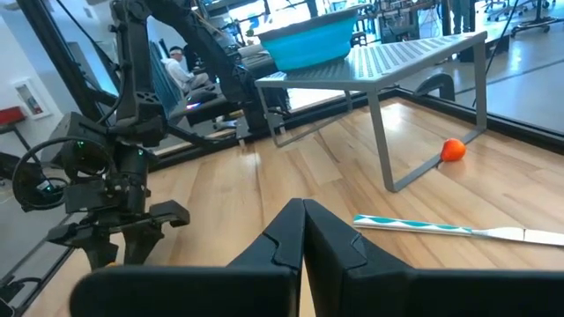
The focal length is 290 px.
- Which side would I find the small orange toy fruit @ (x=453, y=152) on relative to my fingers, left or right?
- right
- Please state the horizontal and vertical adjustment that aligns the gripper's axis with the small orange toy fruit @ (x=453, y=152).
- 23.6cm right and 7.6cm down
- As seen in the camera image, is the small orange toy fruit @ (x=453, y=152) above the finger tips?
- yes
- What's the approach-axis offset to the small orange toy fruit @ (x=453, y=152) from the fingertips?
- 28.5cm
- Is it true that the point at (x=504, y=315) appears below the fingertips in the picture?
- yes
